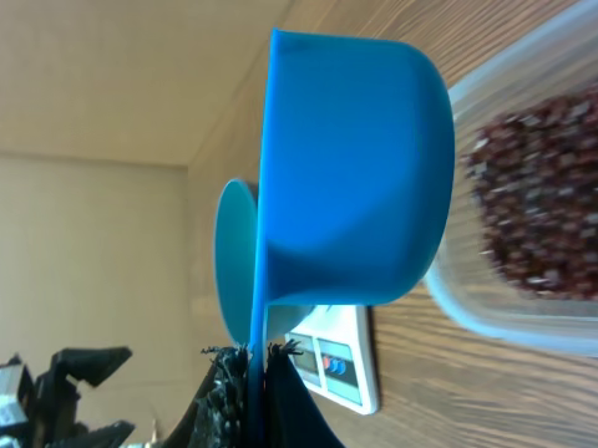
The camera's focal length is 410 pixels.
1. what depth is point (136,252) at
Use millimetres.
I'd say 1067 mm.
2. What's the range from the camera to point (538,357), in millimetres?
I'd say 235 mm.
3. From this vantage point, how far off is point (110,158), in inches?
I'd say 40.4 in.
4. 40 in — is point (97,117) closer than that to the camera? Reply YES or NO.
YES
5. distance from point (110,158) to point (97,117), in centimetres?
The distance is about 25.3 cm.
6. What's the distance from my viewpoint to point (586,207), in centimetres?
Somewhere near 18.3 cm.
